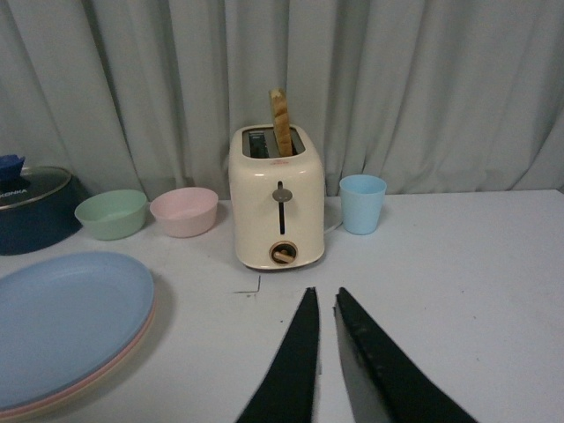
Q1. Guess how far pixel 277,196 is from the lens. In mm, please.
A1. 418 mm

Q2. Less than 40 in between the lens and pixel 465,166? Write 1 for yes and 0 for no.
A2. 1

